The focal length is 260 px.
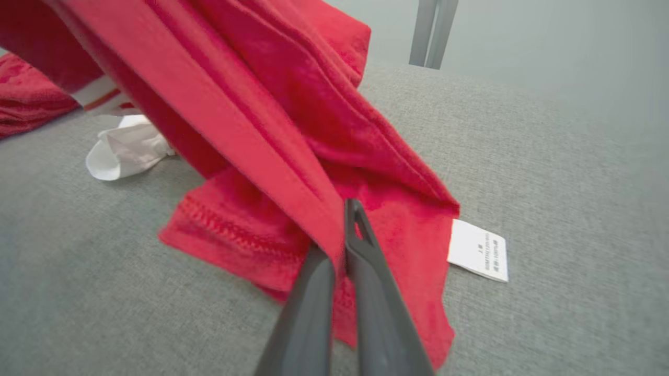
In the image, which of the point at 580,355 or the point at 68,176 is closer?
the point at 580,355

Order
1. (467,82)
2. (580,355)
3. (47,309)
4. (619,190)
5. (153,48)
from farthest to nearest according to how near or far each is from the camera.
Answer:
1. (467,82)
2. (619,190)
3. (47,309)
4. (580,355)
5. (153,48)

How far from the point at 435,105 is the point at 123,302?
0.895 feet

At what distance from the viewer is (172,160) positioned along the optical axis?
0.639 feet

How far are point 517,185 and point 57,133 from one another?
0.39 metres

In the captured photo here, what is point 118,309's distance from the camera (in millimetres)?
131

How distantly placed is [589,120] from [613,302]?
0.20 meters

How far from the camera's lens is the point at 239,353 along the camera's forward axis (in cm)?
11.7

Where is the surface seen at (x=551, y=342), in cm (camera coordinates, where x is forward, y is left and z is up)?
(11.3, -9.9, -7.0)

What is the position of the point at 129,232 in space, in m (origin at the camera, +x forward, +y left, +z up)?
(0.158, 0.127, -0.027)

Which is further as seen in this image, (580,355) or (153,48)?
(580,355)

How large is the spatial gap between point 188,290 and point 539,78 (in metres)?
0.68

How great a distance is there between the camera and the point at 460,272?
13.4 cm

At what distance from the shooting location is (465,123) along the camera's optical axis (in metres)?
0.22

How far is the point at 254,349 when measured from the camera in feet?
0.39

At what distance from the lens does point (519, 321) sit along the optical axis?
4.67 inches

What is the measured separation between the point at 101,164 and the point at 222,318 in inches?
6.37

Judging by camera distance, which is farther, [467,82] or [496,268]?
[467,82]

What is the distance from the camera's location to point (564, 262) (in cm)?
13.6

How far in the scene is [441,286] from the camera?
0.13 m

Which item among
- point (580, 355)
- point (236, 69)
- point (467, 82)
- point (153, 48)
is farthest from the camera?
point (467, 82)

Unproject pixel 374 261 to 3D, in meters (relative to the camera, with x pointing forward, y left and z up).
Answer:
(0.071, -0.011, -0.020)

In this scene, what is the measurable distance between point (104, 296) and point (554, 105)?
40.0 centimetres
